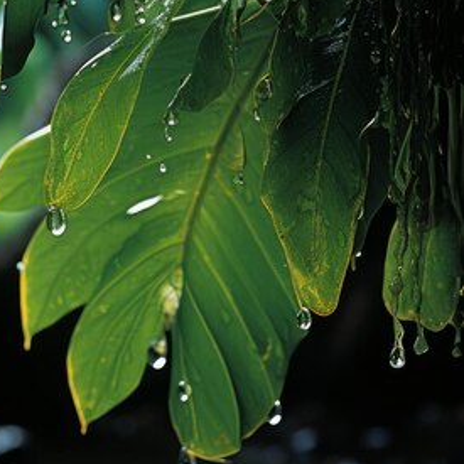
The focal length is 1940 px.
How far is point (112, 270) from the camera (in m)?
1.371
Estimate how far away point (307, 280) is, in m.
1.266
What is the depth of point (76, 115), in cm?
125.4
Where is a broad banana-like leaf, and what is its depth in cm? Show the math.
Position in the image: (171, 258)
Opposite edges: (171, 29), (194, 454)
Size in pixels = √((194 − 171)² + (454 − 29)²) = 426 px
Actual size ≈ 30.0 cm
Depth = focal length × actual size / size in pixels = 1940 × 30.0 / 426 = 136.6 cm
